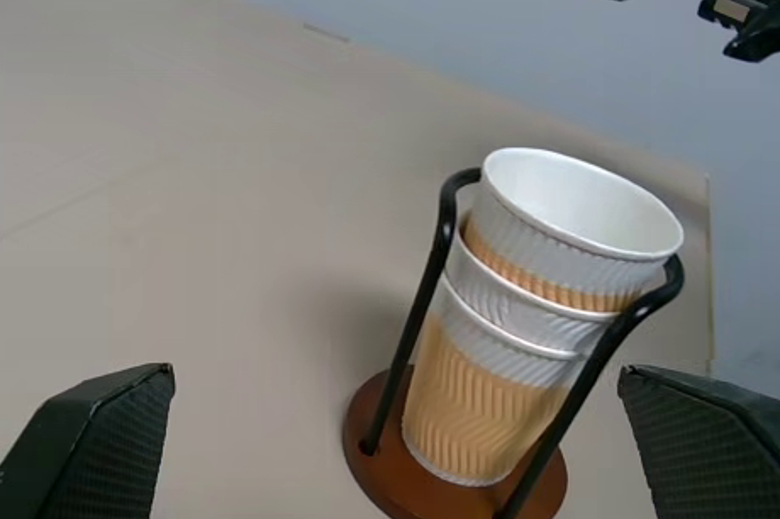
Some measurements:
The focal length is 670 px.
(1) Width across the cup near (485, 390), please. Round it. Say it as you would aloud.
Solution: Six centimetres
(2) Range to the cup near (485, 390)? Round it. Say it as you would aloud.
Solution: Twenty-five centimetres
